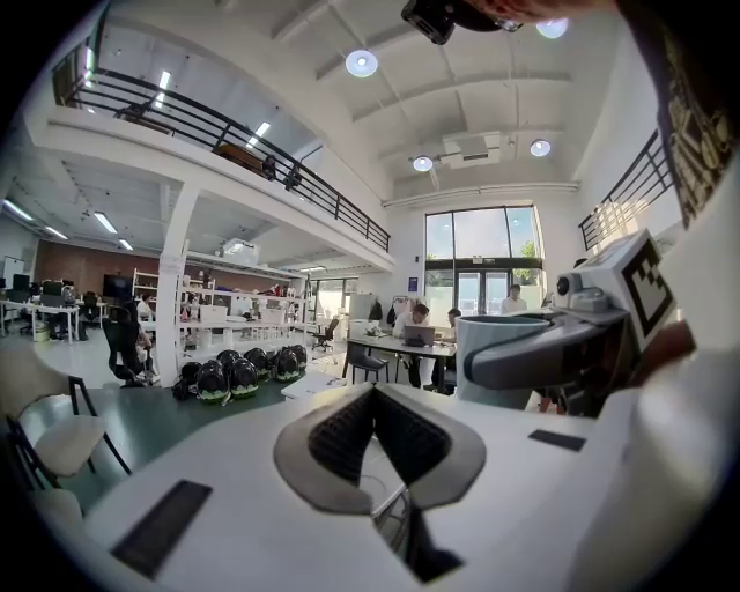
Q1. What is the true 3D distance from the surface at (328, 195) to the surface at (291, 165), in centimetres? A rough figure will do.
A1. Around 99 centimetres, point to point.

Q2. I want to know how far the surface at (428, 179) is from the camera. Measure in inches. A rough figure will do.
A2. Roughly 196 inches from the viewpoint.

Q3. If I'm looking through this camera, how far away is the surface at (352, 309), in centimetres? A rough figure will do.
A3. Maybe 573 centimetres.

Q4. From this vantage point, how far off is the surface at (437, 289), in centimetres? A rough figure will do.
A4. 507 centimetres or so.

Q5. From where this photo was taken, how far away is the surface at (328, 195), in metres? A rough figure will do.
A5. The camera is 3.34 metres from the surface at (328, 195).

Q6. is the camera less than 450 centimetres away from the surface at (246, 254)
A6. Yes

